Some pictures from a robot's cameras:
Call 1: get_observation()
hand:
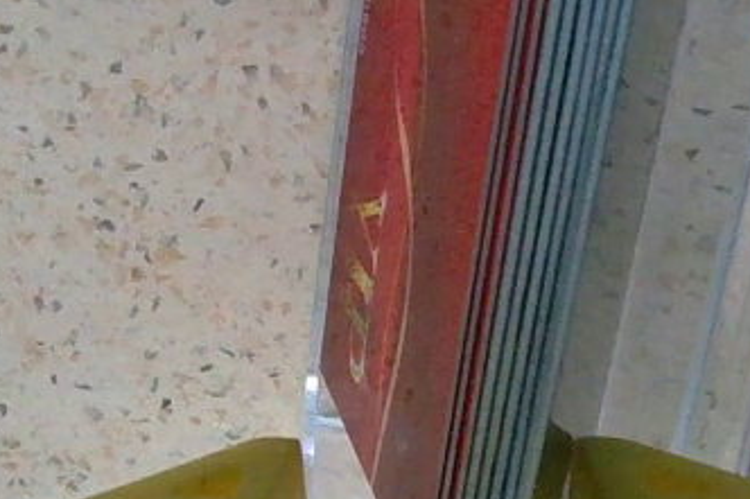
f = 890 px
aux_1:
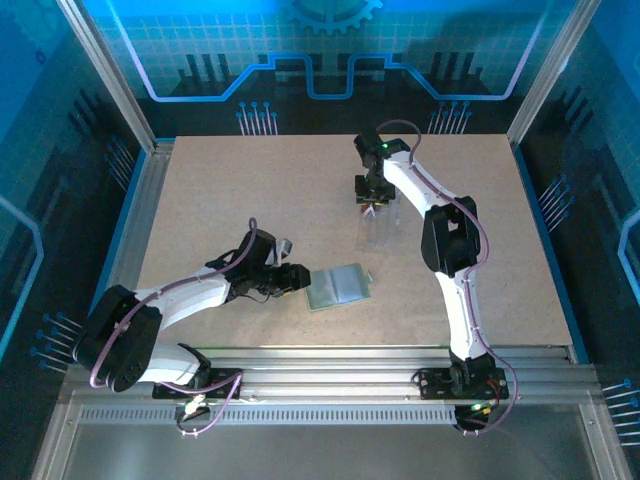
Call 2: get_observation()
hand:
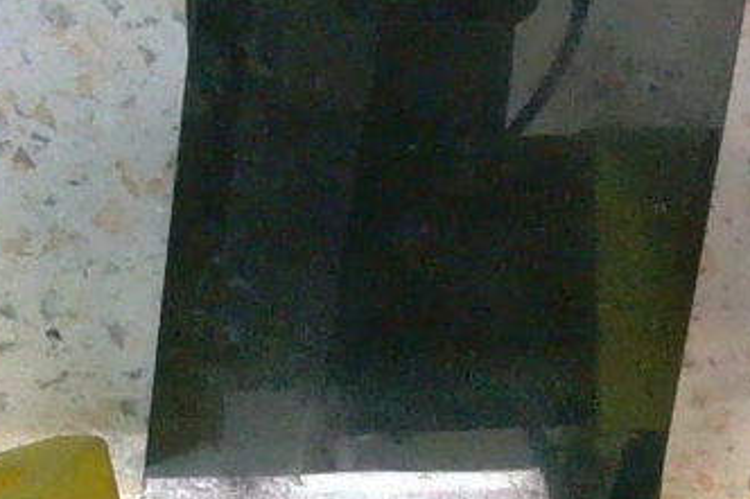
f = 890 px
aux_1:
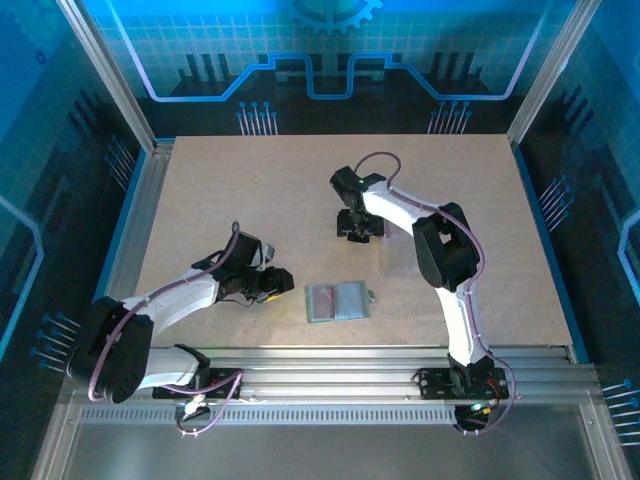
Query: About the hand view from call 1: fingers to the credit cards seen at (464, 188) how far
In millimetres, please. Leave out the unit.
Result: 34
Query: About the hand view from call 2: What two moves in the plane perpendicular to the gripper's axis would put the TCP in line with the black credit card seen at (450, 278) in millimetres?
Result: right by 2, then up by 16
